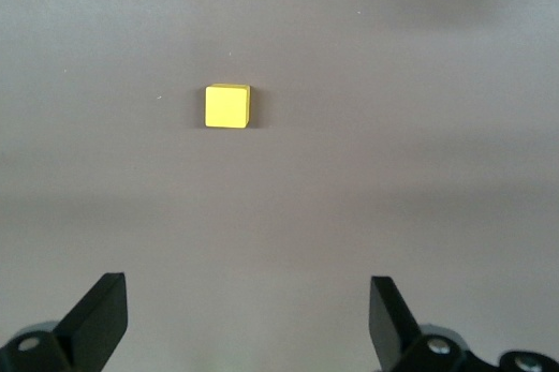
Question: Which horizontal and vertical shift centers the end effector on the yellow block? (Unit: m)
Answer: Left 0.049 m, up 0.061 m.

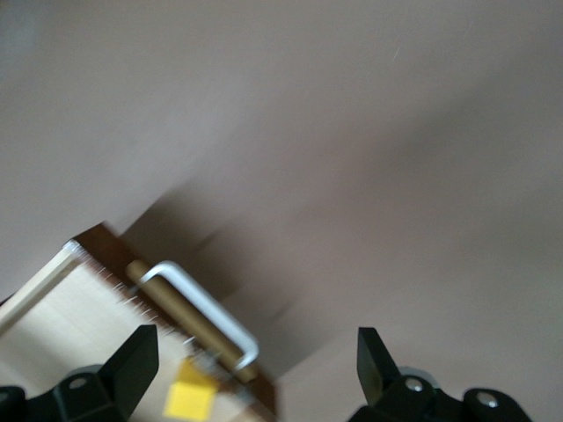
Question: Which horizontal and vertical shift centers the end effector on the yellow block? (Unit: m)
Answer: Left 0.098 m, down 0.184 m.

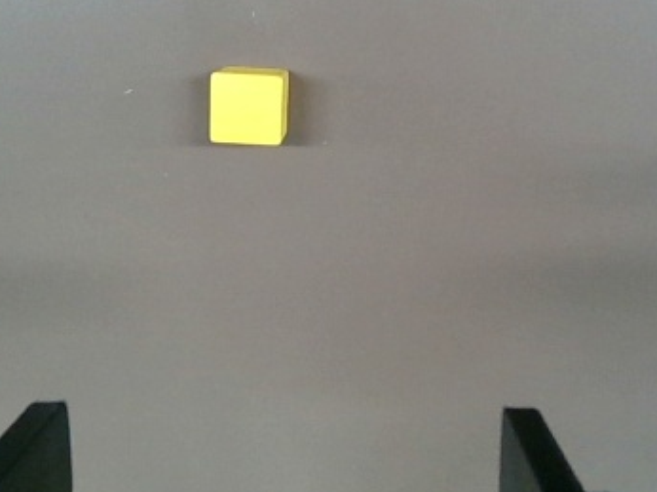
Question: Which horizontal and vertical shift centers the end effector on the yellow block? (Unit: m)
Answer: Left 0.049 m, up 0.061 m.

